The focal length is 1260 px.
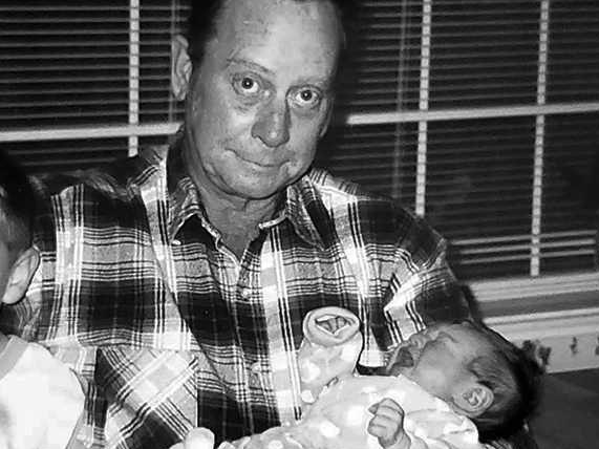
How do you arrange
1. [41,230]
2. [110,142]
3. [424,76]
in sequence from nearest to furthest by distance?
[41,230], [110,142], [424,76]

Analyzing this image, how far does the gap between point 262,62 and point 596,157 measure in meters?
1.33

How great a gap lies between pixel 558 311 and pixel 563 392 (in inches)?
8.1

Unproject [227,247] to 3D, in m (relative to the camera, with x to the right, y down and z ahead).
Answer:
(-0.07, 0.02, 1.18)

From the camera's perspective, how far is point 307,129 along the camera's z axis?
3.62 feet

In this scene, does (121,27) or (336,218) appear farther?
(121,27)

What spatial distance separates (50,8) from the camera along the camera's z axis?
65.1 inches

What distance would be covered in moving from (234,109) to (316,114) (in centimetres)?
7

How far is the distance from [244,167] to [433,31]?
3.56 feet

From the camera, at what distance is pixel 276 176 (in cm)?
112

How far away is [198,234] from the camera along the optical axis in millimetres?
1163

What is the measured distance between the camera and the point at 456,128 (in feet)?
7.16

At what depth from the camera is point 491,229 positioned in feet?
7.14

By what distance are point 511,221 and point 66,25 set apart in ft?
2.99

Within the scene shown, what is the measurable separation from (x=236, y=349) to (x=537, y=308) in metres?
1.09

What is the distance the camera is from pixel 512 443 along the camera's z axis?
3.90 ft

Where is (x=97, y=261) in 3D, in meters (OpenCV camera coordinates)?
(-0.18, 0.03, 1.10)

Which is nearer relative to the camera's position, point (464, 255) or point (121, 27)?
point (121, 27)

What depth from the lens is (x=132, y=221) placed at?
1132 millimetres

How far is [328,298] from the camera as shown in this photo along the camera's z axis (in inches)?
47.0

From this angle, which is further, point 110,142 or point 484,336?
point 110,142

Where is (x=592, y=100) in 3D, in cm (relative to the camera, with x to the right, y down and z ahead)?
(52, -22, 229)

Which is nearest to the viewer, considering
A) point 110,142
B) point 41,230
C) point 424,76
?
point 41,230
